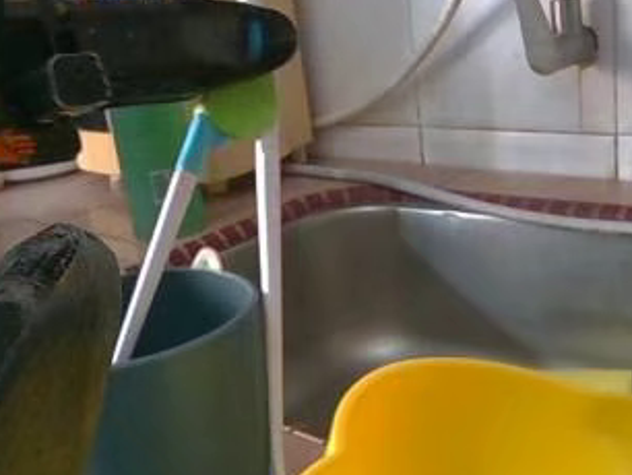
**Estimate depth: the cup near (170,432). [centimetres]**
24.2 centimetres

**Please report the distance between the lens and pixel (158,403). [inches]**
9.4 inches

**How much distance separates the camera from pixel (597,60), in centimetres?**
64.7 centimetres

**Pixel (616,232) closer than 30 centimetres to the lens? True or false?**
false

